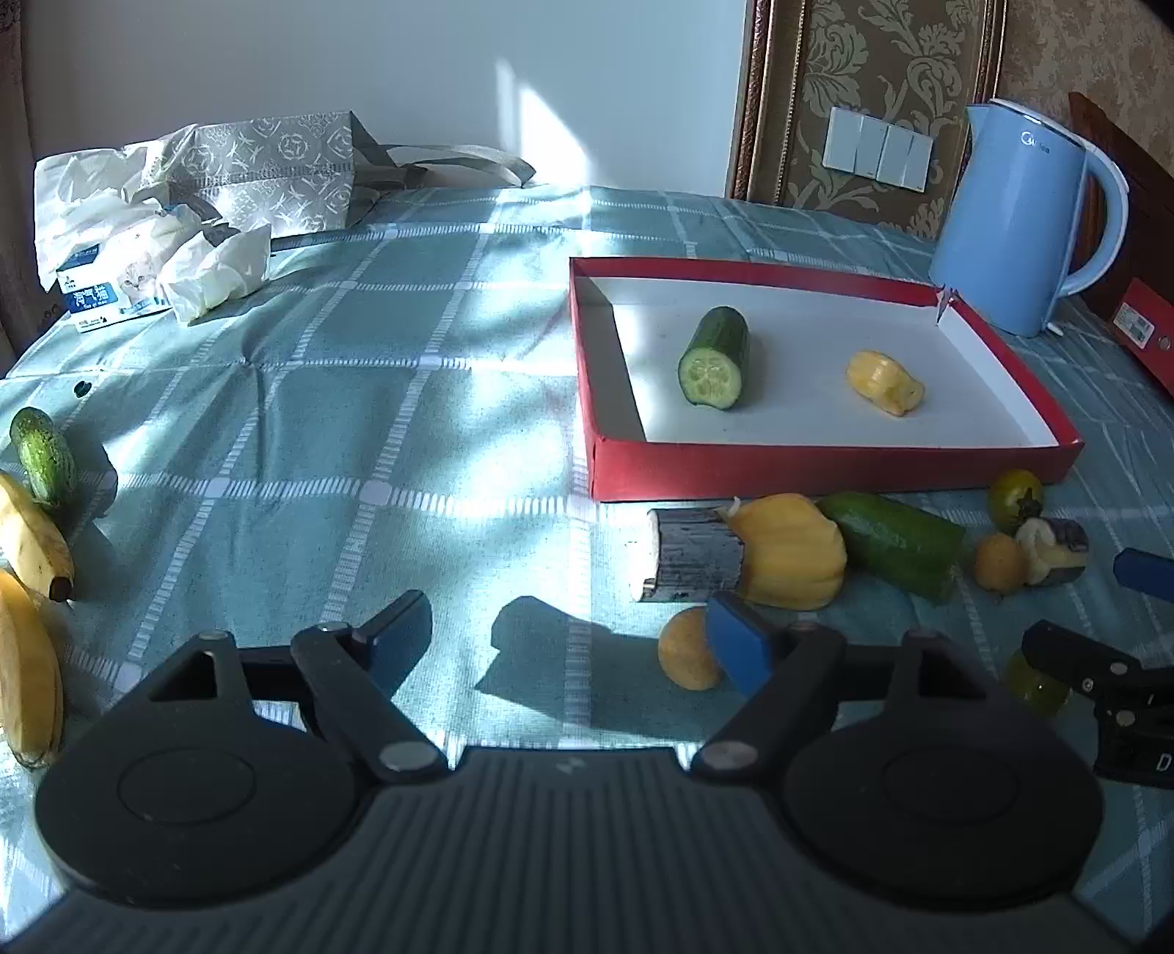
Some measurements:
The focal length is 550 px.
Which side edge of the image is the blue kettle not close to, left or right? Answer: left
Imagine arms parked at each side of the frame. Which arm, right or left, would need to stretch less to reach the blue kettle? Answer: right
